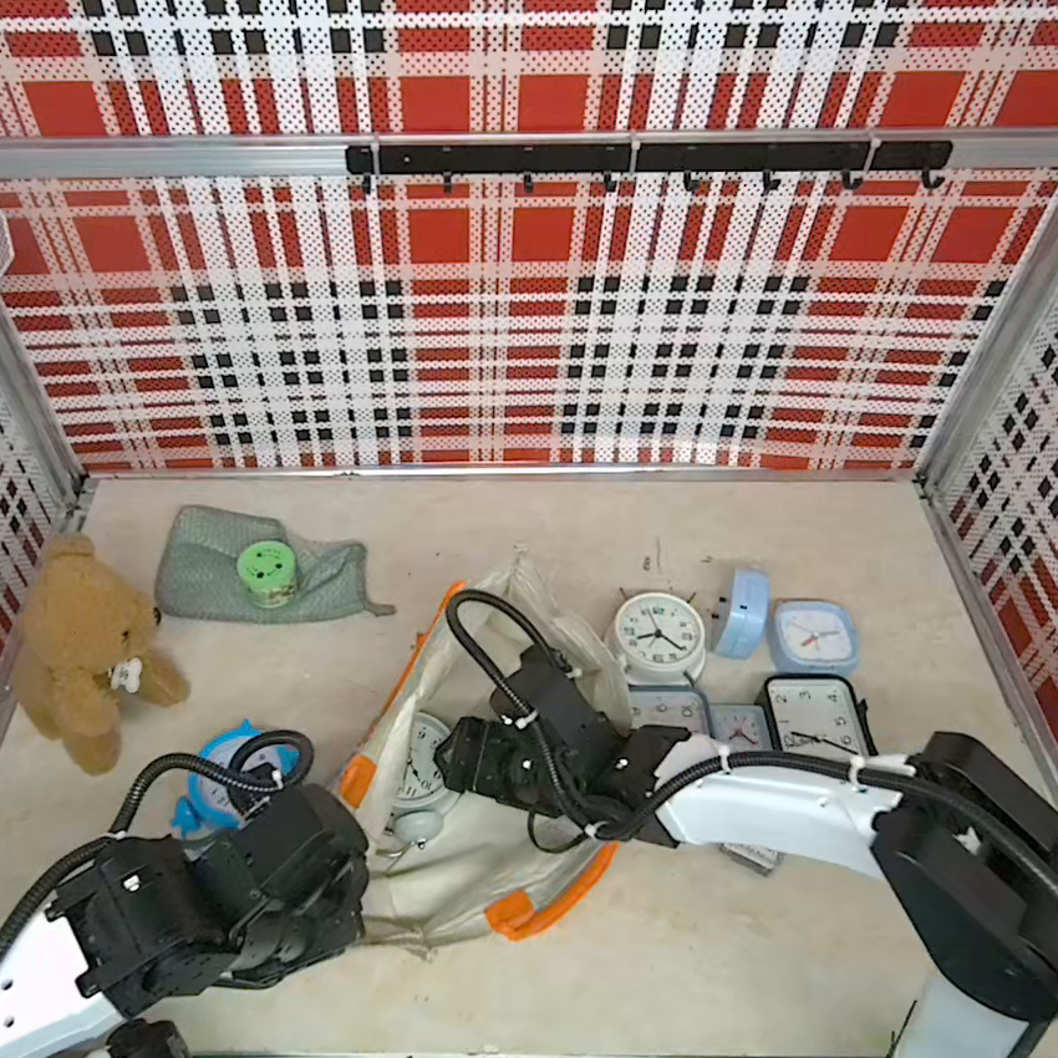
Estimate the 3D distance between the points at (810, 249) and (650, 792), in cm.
70.0
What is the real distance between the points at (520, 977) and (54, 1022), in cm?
48.3
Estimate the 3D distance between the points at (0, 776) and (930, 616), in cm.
106.0
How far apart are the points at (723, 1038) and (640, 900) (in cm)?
13.3
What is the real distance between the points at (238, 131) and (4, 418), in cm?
47.2
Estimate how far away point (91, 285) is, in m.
1.047
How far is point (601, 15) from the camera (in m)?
0.829
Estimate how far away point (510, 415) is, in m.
1.233
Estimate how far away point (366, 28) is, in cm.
83.5
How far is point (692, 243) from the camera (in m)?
1.021
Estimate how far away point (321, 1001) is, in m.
0.817
